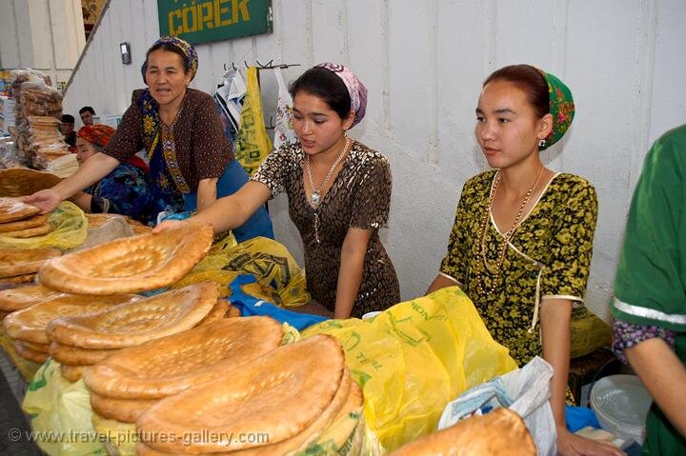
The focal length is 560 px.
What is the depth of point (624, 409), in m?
2.10
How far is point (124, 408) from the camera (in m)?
1.00
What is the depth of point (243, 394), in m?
0.93
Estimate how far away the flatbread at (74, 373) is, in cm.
119.3
